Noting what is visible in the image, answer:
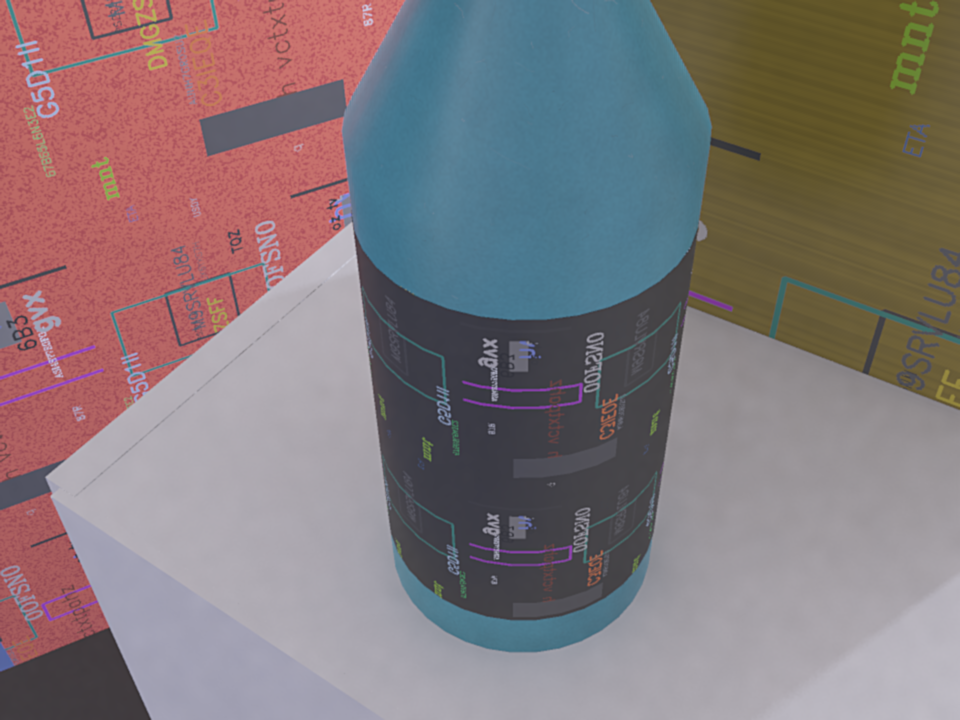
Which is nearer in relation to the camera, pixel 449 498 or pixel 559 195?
pixel 559 195

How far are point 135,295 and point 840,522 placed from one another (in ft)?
2.263

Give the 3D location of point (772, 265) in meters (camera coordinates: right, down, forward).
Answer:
(0.086, -0.028, 0.350)

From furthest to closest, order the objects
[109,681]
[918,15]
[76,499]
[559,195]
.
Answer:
[109,681]
[76,499]
[918,15]
[559,195]

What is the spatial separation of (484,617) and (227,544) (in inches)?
3.06

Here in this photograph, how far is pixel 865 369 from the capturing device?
35.5 cm

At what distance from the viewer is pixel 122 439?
34.4cm

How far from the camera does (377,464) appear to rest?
33.7cm

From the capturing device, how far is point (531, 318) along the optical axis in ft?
0.694

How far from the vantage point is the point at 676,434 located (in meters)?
0.343

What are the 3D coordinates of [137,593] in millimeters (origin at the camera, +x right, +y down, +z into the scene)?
(-98, 67, 339)

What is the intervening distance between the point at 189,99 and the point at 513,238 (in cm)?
66.9

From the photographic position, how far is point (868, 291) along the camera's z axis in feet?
1.105

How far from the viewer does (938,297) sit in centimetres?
32.5

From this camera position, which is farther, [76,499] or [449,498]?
[76,499]

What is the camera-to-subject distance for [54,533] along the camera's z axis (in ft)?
3.367

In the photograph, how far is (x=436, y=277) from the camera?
21.0cm

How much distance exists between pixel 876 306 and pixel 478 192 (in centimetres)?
18.2

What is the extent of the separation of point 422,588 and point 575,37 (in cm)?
15.2

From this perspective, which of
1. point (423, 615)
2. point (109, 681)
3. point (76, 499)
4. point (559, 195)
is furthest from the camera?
point (109, 681)

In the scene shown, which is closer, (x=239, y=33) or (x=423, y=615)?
(x=423, y=615)

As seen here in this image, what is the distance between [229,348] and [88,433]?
650 mm

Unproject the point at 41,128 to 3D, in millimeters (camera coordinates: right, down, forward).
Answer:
(-288, -152, 778)
